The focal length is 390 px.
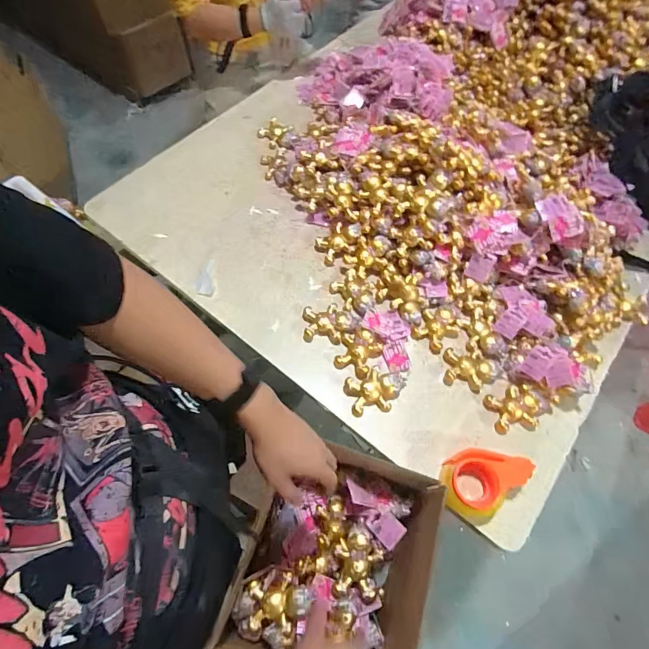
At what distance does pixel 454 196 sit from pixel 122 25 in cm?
199.1

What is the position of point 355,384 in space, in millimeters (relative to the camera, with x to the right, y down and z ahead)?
(60, 116, 763)

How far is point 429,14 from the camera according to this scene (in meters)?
1.227

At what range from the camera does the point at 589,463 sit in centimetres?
142.8

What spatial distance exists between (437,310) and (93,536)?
2.449 ft

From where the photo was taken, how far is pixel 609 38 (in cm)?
111.0

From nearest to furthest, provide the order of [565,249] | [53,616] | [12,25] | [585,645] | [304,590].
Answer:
[53,616]
[304,590]
[565,249]
[585,645]
[12,25]

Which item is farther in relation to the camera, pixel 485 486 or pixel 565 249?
pixel 565 249

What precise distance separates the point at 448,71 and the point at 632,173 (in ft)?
1.874

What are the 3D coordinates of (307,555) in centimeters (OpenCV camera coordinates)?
(-3.0, 41.1, 70.0)

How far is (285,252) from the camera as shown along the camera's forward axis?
92.7 cm

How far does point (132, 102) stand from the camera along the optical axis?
2.074 meters

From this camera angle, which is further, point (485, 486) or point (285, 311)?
point (285, 311)

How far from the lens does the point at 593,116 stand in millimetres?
1010

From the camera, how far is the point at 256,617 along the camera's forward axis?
0.646 metres

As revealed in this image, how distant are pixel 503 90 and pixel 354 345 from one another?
908 millimetres

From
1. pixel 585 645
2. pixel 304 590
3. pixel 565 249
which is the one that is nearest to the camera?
pixel 304 590

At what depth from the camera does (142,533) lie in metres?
0.318

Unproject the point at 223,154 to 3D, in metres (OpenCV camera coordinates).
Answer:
(-0.273, -0.461, 1.068)

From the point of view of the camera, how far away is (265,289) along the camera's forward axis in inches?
34.72

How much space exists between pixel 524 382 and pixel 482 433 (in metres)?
0.139

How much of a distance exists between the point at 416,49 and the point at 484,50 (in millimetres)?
230

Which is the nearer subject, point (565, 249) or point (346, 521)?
point (346, 521)
